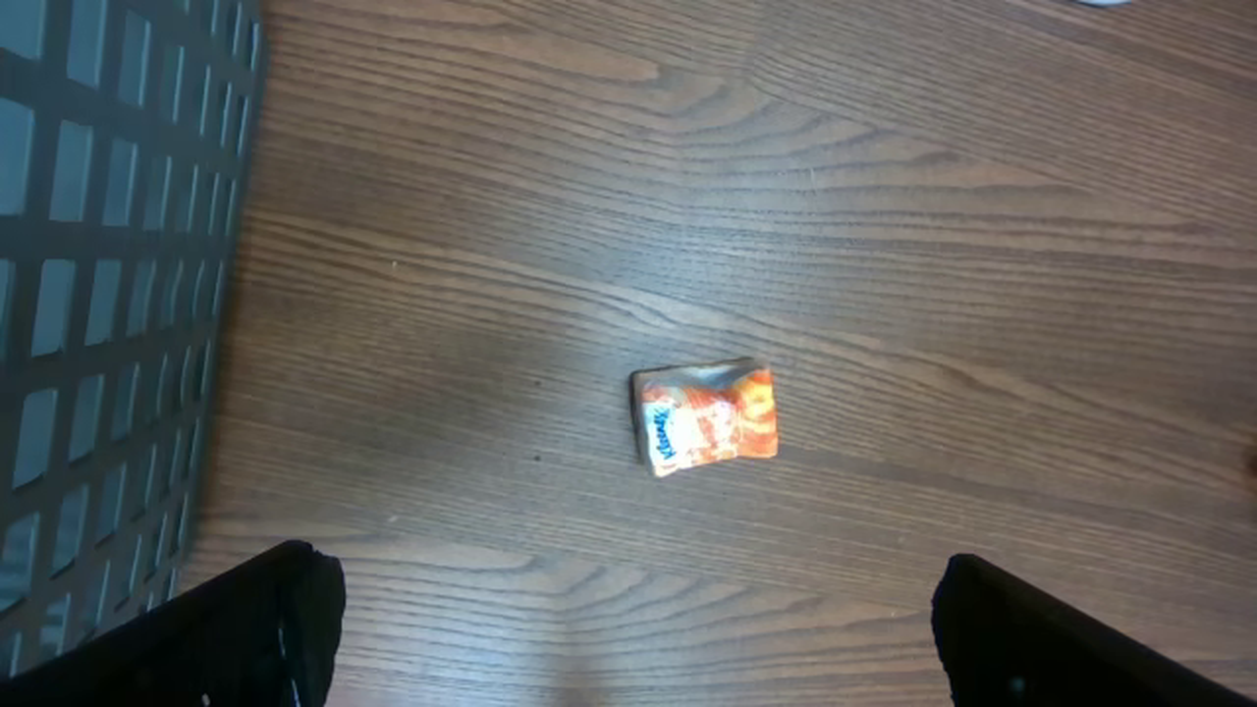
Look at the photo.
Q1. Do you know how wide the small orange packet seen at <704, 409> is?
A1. approximately 0.074 meters

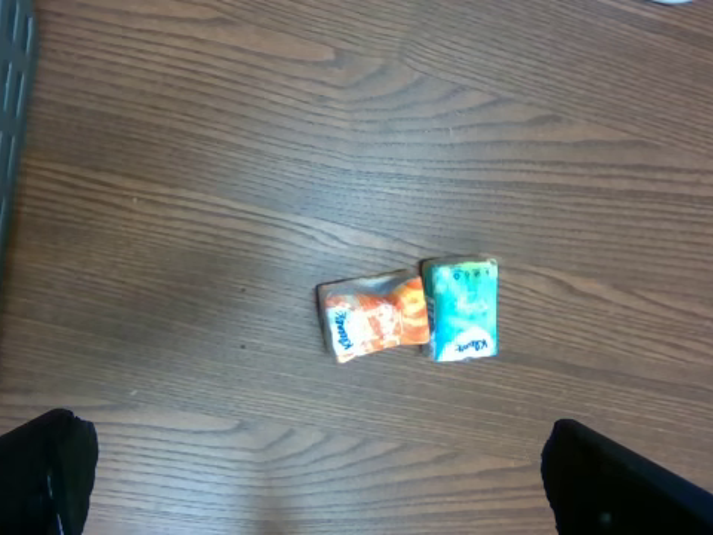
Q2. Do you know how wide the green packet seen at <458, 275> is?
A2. approximately 0.051 meters

